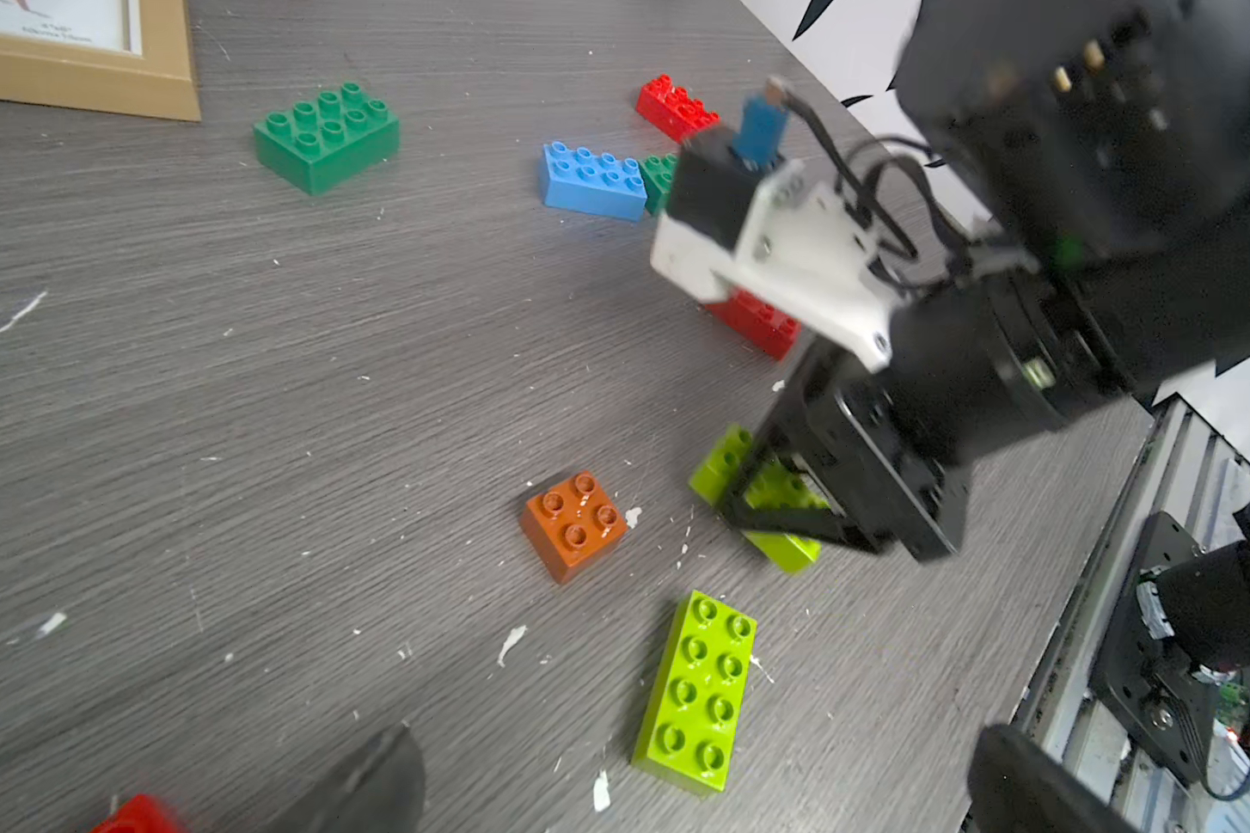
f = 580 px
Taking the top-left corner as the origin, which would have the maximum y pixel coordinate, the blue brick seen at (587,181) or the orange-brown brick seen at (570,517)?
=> The orange-brown brick
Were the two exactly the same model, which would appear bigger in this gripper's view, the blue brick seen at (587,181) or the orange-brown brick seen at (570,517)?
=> The orange-brown brick
